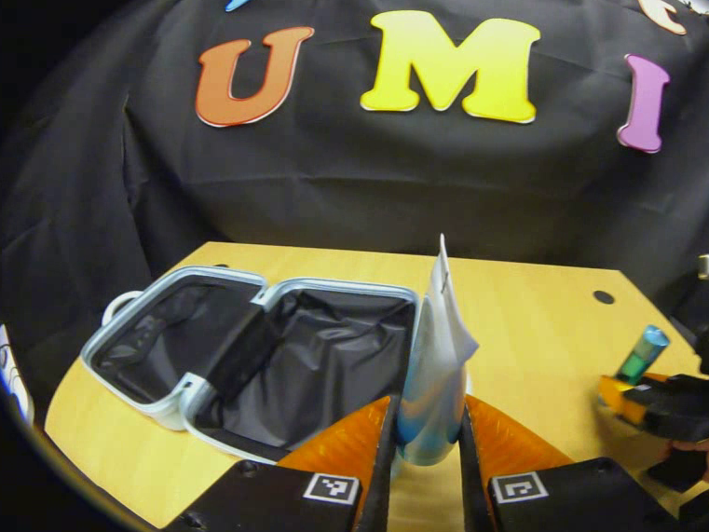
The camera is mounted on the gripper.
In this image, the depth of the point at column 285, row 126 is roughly 57cm.
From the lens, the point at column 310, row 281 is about 45cm away.
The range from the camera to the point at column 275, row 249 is 72cm.
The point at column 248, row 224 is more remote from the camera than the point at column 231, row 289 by 22cm.
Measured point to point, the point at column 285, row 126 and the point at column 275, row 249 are 33cm apart.
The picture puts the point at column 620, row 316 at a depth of 40cm.
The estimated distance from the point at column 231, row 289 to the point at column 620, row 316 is 73cm.
